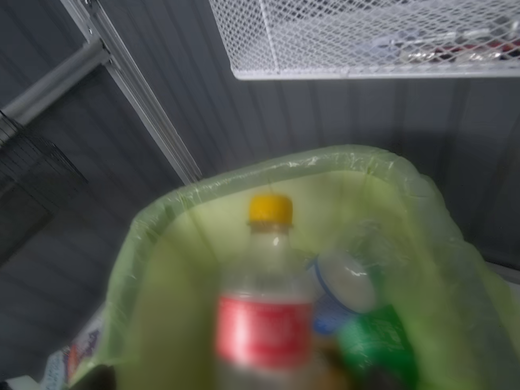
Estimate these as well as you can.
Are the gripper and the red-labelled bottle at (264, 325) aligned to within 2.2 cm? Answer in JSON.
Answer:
{"value": false}
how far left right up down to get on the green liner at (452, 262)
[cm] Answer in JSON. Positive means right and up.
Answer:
{"right_cm": 11.8, "up_cm": 0.5}
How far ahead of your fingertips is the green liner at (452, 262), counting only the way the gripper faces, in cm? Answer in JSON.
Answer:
{"value_cm": 6.0}
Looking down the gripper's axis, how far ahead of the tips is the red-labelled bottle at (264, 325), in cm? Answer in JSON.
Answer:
{"value_cm": 5.9}
